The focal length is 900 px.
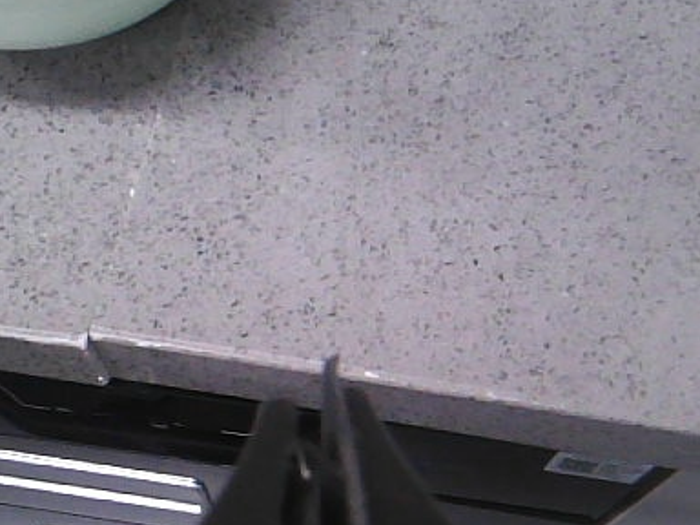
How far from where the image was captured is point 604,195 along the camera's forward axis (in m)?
0.331

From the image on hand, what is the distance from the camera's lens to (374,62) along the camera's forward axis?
0.357m

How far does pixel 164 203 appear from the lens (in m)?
0.323

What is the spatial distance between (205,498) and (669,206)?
35.2 cm

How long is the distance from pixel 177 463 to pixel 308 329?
9.38 inches

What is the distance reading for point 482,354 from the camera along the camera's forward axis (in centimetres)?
30.1

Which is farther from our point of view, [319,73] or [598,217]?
[319,73]

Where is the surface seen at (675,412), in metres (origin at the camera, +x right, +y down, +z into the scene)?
(0.102, 0.047, 0.293)

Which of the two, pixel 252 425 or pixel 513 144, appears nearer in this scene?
pixel 513 144

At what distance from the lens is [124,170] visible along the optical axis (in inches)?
12.94

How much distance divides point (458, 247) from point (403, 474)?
0.757 feet

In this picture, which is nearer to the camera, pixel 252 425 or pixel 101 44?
pixel 101 44

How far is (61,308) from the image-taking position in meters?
0.302

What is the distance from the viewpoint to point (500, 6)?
37.4 centimetres

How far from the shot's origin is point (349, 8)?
1.216 feet

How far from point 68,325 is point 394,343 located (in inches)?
4.32

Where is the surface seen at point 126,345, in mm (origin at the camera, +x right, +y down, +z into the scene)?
(-75, 28, 299)

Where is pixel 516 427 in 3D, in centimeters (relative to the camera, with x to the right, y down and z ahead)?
(5.5, 5.5, 30.6)

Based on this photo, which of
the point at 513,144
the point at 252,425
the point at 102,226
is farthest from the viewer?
the point at 252,425

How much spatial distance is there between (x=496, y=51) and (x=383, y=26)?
0.047 meters

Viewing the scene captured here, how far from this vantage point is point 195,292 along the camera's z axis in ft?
1.006

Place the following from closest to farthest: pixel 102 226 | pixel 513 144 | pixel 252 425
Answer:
pixel 102 226 → pixel 513 144 → pixel 252 425

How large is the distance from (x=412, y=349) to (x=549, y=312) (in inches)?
1.91
